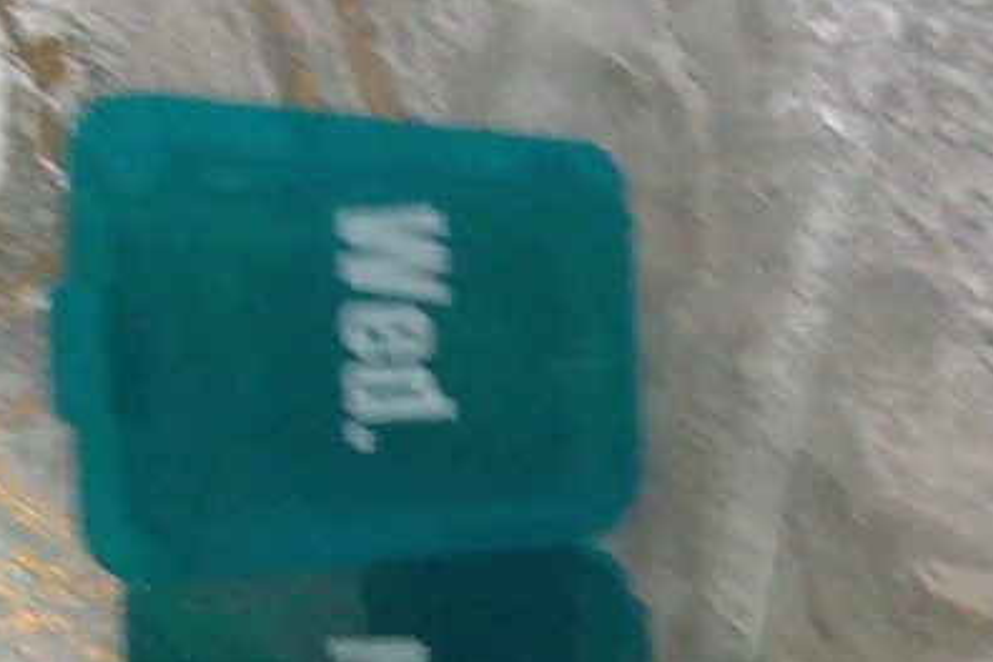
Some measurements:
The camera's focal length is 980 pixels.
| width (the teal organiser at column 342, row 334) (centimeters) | 4.1 |
